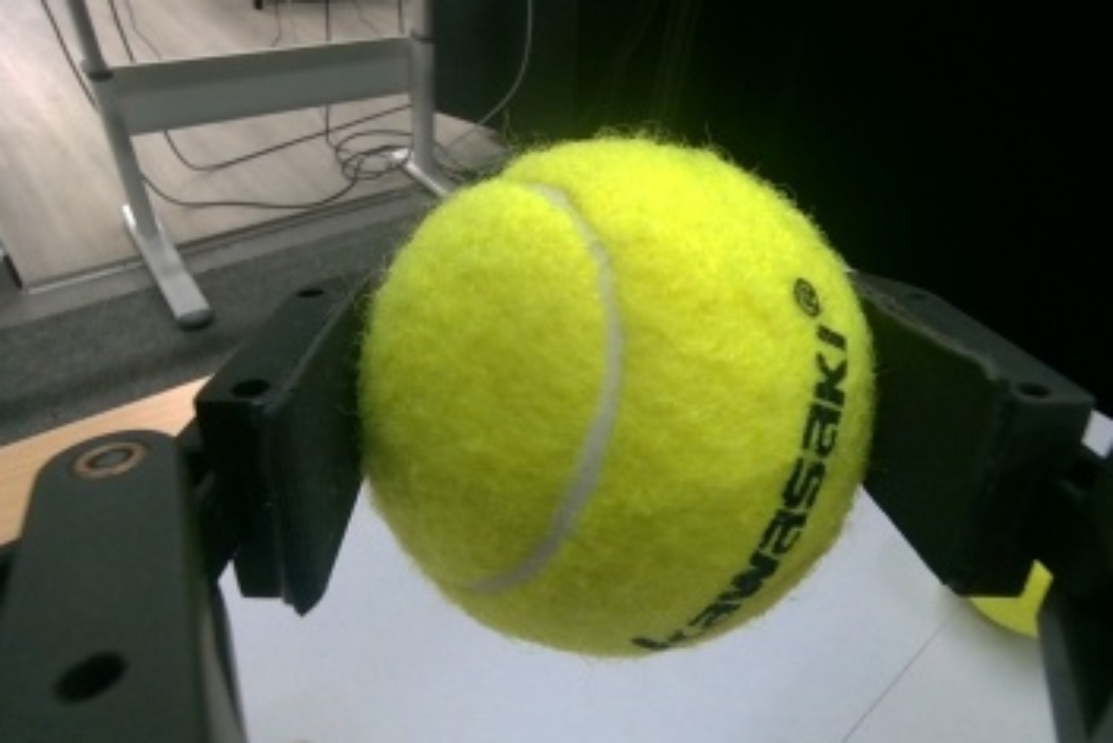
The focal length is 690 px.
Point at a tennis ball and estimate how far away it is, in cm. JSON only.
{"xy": [618, 349], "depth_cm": 5.8}
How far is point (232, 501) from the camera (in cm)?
7.4
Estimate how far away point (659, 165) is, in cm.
6.8
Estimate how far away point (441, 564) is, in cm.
7.2
